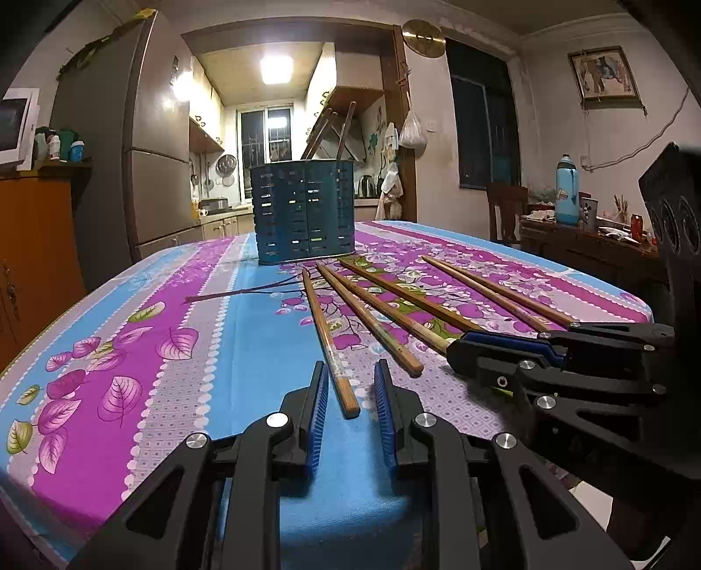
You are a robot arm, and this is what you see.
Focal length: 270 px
1. Guess how far pixel (x=452, y=460) is from the lens. Use cm.
6
2. How far does the camera sit from pixel (x=393, y=71) in cm?
133
3. Check: pixel (x=309, y=122) nearer than 600 cm to camera? (yes/no)
Yes
4. Q: distance between pixel (x=369, y=76) and pixel (x=212, y=217) in cm?
164
5. Depth-wise, pixel (x=212, y=217) or pixel (x=508, y=300): which comes first?
pixel (x=508, y=300)
6. How far is pixel (x=452, y=460) located from pixel (x=450, y=122) in cm?
200
7. Range to pixel (x=450, y=122) in cm?
147
